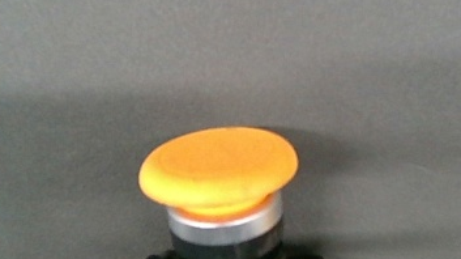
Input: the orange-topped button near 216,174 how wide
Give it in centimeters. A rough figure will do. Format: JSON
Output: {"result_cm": 4}
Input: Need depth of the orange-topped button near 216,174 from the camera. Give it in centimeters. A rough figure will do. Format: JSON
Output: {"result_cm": 13}
